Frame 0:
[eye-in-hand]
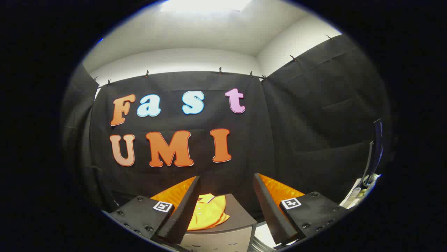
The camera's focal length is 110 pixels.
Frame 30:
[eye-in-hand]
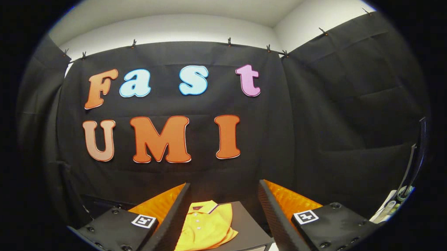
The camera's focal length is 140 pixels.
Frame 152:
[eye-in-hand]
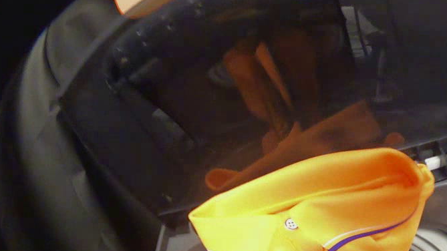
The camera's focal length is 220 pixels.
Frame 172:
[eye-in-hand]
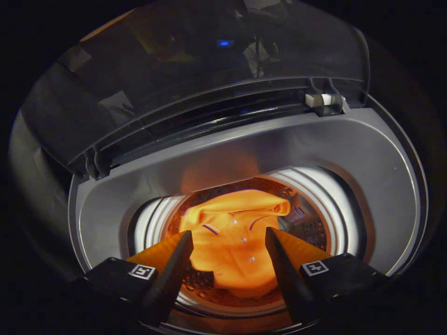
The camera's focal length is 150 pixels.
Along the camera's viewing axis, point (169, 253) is 10 cm out.
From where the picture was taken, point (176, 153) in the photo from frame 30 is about 83 cm away.
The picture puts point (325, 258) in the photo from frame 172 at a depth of 7 cm.
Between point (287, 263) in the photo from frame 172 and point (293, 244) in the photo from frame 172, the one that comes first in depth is point (287, 263) in the photo from frame 172.
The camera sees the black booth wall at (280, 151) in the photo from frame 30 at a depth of 100 cm.
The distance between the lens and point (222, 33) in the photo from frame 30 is 142 cm.
